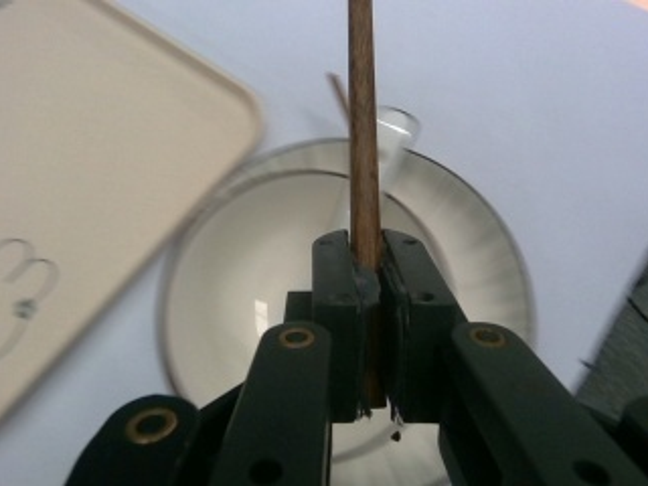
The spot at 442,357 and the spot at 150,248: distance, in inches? 8.9
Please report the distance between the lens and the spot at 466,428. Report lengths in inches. 2.6
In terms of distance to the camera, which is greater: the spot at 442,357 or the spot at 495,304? spot at 495,304
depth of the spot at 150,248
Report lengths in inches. 10.4
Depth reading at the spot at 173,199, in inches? 10.8
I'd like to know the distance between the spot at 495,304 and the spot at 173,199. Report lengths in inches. 7.7
